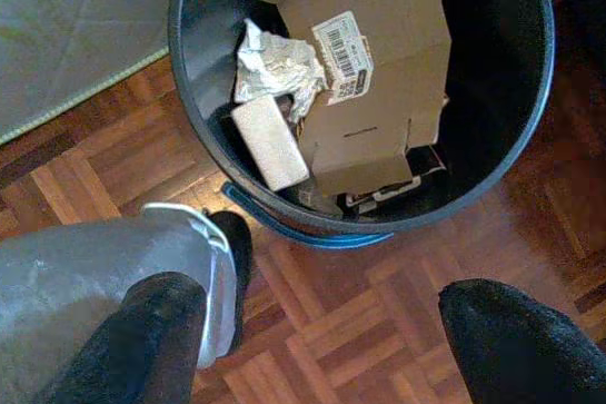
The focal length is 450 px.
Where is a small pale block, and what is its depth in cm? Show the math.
Position in the image: (269, 141)
Endpoints: (250, 102), (291, 184)
Span in pixels = √((291 - 250)² + (184 - 102)²) = 92 px
Real span ≈ 8.0 cm
Depth = focal length × real span / span in pixels = 450 × 8.0 / 92 = 39.1 cm
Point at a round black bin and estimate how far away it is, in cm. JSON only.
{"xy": [522, 132], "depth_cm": 33.8}
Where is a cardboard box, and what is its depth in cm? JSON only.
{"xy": [371, 100], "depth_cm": 44.0}
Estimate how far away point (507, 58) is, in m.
0.38
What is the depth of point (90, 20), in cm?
46.8
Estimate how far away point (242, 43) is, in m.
0.46
